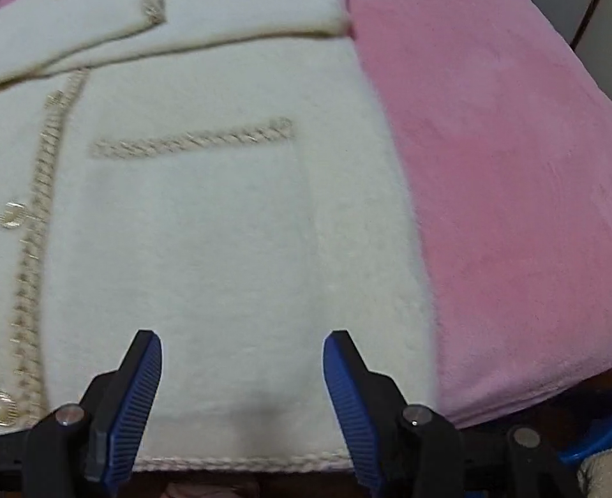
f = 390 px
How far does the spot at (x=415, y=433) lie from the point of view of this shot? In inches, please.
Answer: I'd say 3.0 in.
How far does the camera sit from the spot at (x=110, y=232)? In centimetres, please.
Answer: The camera is 22.3 cm from the spot at (x=110, y=232).
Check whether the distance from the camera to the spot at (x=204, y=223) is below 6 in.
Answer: no
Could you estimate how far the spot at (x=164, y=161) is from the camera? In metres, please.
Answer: 0.247 m.
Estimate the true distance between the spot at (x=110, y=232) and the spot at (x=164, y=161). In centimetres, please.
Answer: About 6.2 cm, straight-line.
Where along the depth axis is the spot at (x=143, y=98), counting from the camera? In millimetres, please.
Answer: Roughly 281 mm from the viewpoint.
